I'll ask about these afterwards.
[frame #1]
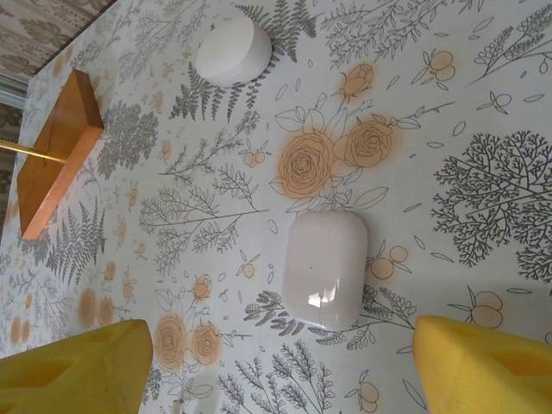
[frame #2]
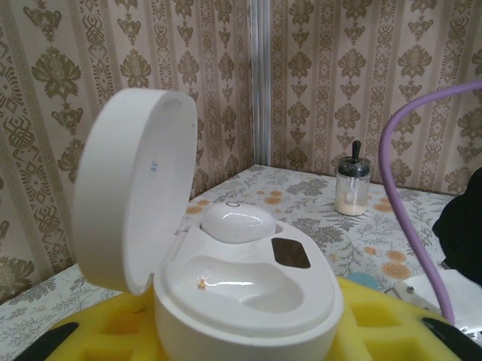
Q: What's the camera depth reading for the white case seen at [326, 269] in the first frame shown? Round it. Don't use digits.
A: sixteen centimetres
